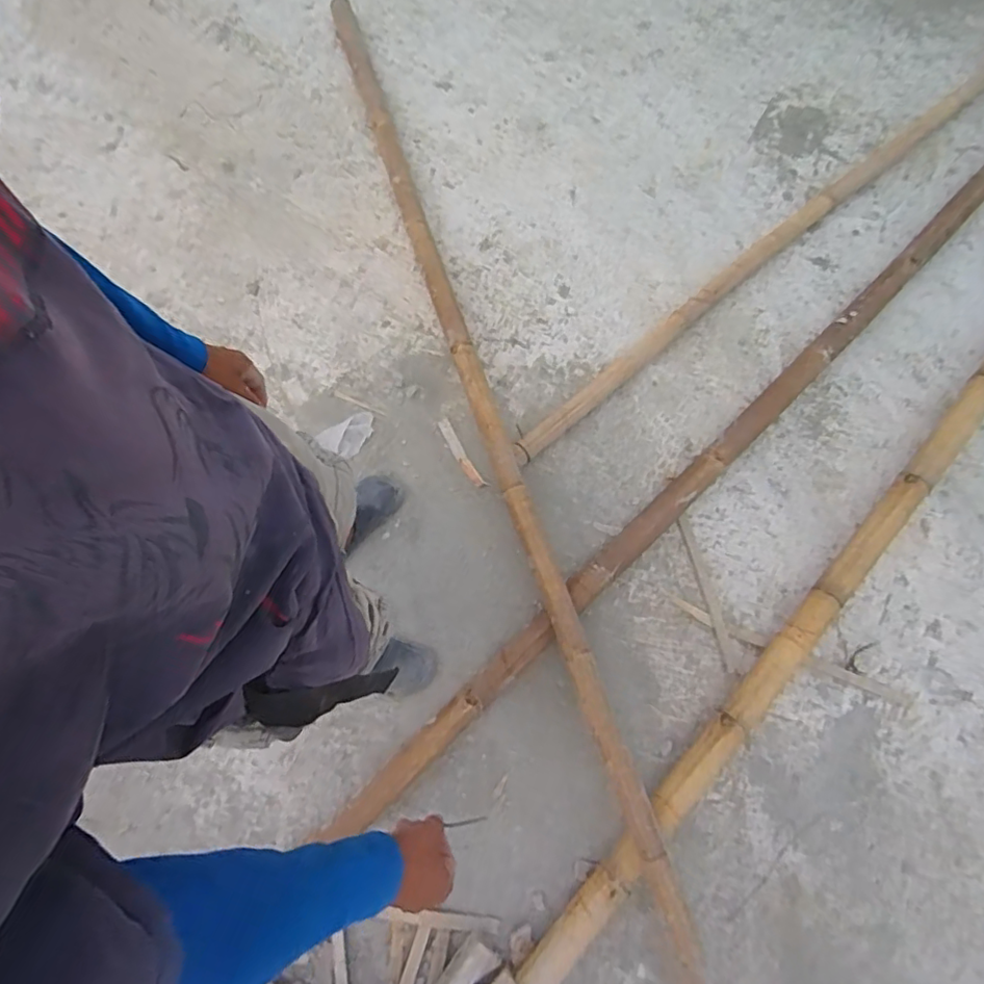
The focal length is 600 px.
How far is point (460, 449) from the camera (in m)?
1.444
